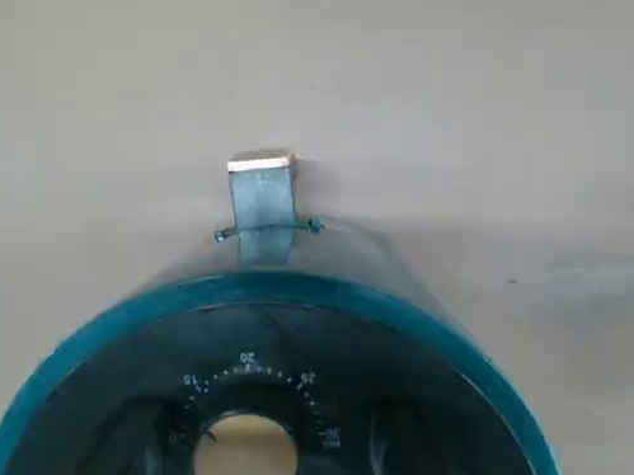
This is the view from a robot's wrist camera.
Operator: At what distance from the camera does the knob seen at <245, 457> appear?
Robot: 13.9 centimetres
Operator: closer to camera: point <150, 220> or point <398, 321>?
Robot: Point <398, 321>
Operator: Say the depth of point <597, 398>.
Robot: 42.6 centimetres
